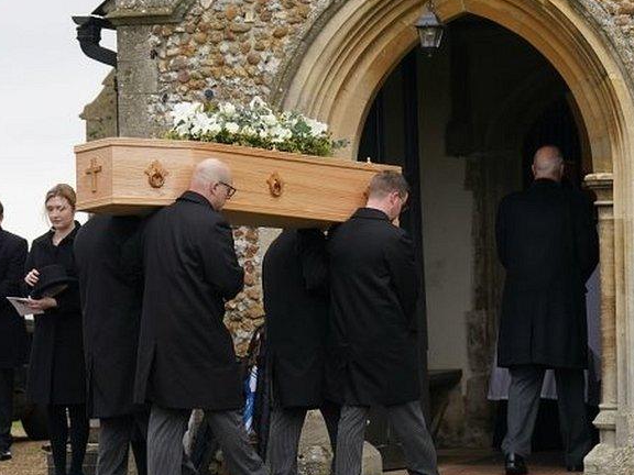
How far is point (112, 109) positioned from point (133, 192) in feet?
11.7

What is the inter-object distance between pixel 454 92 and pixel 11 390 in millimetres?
3802

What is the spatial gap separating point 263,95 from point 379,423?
2.10m

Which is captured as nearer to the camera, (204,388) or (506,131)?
(204,388)

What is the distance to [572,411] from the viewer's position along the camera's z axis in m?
12.5

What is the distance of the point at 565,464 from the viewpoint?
13.0 meters

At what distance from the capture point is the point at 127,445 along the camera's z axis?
10.3 metres

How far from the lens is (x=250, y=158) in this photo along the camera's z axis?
33.2 ft

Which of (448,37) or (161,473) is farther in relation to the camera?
(448,37)

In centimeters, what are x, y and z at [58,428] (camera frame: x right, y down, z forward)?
(-143, 106, 1143)

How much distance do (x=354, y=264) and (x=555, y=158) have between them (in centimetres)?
277

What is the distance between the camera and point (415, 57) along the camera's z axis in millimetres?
14105

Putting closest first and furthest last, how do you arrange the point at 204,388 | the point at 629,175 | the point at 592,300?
the point at 204,388 < the point at 629,175 < the point at 592,300

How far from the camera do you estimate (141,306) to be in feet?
33.4

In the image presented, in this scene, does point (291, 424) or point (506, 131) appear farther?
point (506, 131)

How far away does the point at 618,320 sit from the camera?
11634 millimetres

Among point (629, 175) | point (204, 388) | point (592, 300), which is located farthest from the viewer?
point (592, 300)

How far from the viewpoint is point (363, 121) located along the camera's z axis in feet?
40.9

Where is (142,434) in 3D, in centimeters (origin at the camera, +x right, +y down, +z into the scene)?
(-90, 102, 1073)

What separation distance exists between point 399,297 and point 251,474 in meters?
1.25

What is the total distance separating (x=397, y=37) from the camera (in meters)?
12.2

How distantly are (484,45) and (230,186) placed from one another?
18.1 ft

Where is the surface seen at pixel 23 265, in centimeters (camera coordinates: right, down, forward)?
(-193, 19, 1362)
